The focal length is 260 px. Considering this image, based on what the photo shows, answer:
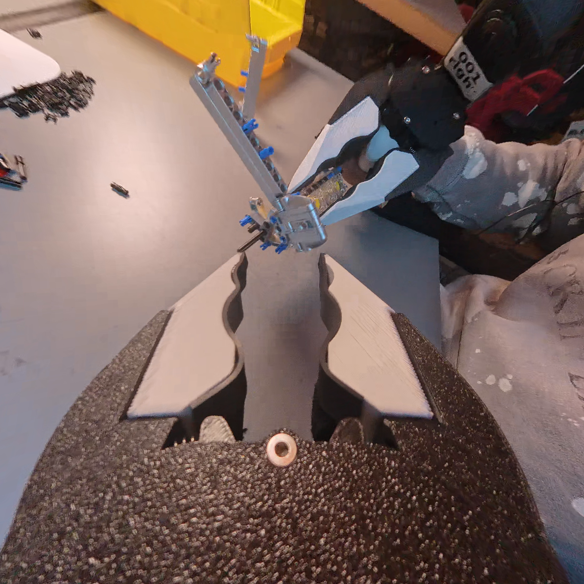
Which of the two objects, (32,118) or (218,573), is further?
(32,118)

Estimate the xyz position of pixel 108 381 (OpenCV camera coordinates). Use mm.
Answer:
(-49, 24, 69)

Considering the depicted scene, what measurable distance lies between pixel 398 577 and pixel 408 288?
30.2cm

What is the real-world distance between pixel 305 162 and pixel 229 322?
0.528 ft

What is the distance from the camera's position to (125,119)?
0.915 ft

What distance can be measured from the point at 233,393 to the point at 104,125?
1.099 ft

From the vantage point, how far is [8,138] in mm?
220

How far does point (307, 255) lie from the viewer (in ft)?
0.919

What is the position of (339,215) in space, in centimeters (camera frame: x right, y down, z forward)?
(3.8, -6.2, 20.8)

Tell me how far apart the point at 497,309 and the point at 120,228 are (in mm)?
365

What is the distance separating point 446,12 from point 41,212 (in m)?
0.890

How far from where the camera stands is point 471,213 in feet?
1.136

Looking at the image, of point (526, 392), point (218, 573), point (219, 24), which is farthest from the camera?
point (219, 24)

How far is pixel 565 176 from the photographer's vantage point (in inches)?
12.36

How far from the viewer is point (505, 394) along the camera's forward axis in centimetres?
20.2

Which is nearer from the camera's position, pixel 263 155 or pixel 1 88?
pixel 263 155

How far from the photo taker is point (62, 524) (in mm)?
45

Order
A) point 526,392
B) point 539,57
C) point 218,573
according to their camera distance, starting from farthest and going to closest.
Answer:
point 526,392 → point 539,57 → point 218,573

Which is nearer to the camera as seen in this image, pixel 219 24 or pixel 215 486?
pixel 215 486

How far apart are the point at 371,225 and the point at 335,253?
0.281ft

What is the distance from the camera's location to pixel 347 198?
0.204 meters

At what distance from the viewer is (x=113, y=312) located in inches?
7.42

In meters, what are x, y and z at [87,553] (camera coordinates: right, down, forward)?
(-0.031, 0.040, 0.040)
